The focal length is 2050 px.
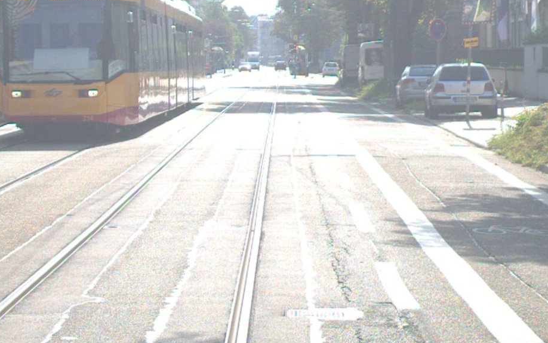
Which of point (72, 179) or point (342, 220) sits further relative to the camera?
point (72, 179)

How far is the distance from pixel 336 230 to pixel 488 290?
446 centimetres

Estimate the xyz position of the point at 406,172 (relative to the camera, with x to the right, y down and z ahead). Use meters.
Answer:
(1.70, 0.01, 26.11)

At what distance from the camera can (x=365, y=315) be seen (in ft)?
38.4

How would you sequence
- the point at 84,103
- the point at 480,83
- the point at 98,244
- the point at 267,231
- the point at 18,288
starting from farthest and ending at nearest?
the point at 480,83
the point at 84,103
the point at 267,231
the point at 98,244
the point at 18,288

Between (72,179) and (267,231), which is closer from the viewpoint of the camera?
(267,231)

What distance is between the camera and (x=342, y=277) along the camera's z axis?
14.0m

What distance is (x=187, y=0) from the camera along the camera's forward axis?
5003cm

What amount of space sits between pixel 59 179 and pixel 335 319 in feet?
42.2

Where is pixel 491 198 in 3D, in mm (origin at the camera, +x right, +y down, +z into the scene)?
(2332, 293, 21886)

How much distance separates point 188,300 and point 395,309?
1321mm

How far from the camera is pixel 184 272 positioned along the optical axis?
14.0 m

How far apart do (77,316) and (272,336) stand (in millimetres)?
1392

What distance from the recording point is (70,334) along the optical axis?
11.0 metres

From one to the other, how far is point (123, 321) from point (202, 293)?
39.9 inches

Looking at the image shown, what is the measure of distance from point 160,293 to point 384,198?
346 inches

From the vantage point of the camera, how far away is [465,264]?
15049 millimetres

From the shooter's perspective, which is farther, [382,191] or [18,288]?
[382,191]

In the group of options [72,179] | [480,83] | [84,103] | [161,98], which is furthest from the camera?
[480,83]

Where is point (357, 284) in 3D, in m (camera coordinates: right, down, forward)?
(0.56, 0.74, 13.53)

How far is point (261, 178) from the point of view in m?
24.4

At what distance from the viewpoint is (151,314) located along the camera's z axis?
1181 centimetres

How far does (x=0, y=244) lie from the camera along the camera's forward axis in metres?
16.1
